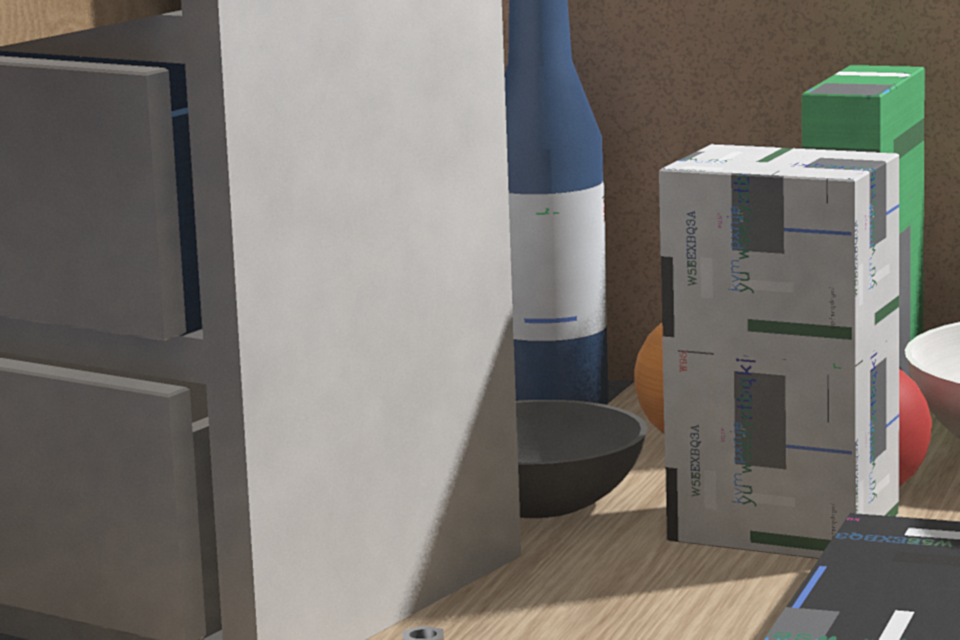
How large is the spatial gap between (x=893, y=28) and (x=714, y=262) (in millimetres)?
279

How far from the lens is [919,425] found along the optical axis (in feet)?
3.84

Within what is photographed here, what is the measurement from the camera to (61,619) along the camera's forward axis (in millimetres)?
1041

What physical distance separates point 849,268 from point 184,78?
30.8 centimetres

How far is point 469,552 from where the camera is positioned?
1.10m

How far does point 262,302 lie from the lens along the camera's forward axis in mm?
963

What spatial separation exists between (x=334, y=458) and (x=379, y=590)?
2.61 inches

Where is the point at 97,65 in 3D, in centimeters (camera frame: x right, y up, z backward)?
(-13.9, 9.3, -95.7)

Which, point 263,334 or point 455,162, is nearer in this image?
point 263,334

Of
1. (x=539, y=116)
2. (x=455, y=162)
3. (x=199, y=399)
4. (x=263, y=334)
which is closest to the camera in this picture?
(x=263, y=334)

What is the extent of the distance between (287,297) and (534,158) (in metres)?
0.35

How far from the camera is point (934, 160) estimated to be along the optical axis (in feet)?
4.39

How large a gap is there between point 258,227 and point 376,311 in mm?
83

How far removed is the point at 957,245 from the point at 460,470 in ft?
1.24

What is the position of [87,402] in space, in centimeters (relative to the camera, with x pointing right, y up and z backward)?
(-14.7, -3.1, -98.8)

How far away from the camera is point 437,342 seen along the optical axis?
3.476 feet

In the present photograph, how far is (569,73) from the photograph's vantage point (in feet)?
4.30

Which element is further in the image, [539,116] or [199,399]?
[539,116]

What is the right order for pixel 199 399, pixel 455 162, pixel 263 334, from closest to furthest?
pixel 263 334, pixel 455 162, pixel 199 399

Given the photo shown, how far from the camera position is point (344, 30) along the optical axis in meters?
0.99

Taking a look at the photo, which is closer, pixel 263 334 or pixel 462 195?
pixel 263 334

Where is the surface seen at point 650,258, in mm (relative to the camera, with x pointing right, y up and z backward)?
(89, 32, -1377)

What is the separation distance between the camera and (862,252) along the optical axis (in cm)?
108.1
